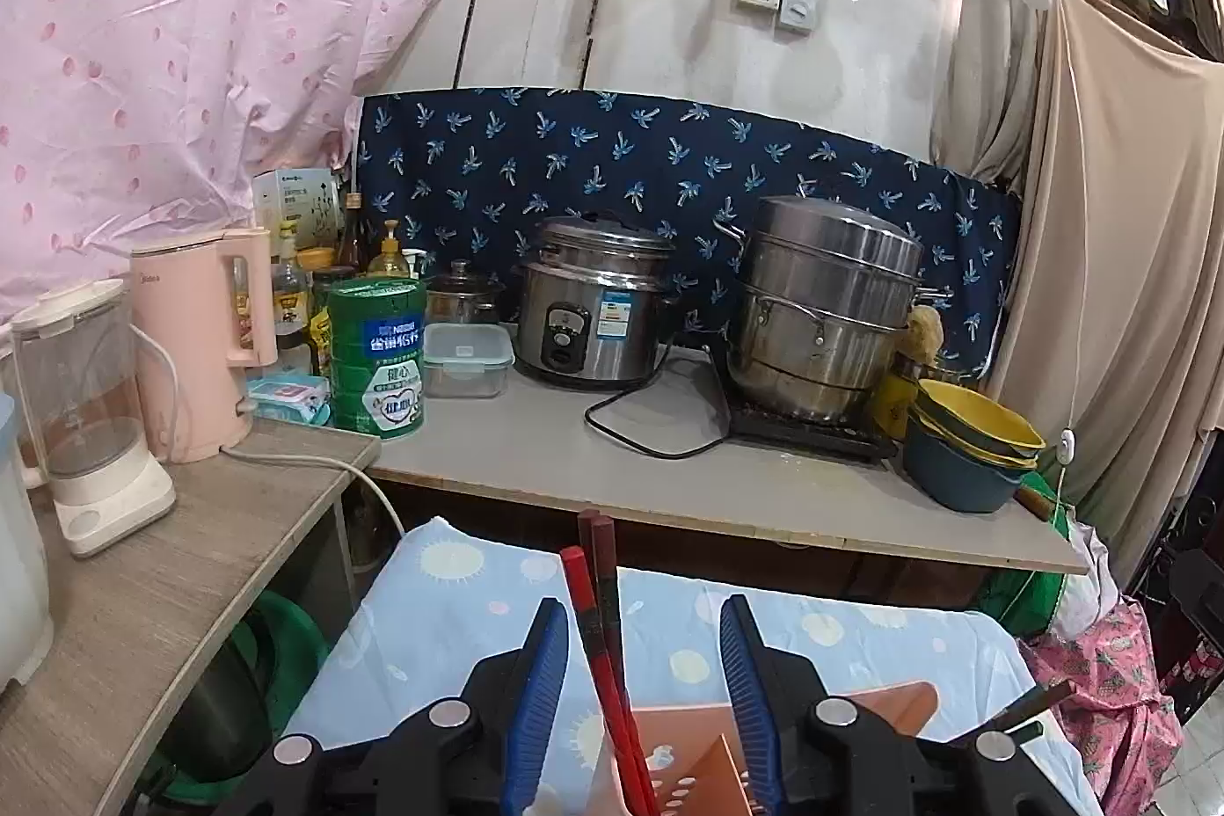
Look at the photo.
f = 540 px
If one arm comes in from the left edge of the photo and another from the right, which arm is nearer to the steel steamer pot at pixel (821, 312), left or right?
right

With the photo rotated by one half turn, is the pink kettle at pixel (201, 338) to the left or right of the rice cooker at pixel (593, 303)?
right

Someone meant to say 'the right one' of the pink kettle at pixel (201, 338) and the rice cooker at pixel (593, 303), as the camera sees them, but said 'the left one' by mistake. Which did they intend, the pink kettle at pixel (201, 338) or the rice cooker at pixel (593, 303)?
the rice cooker

